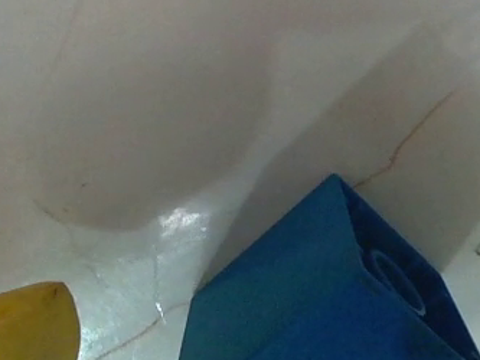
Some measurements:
The Euclidean distance from the gripper fingertips to the blue block near (329, 339) is 1.7 cm.
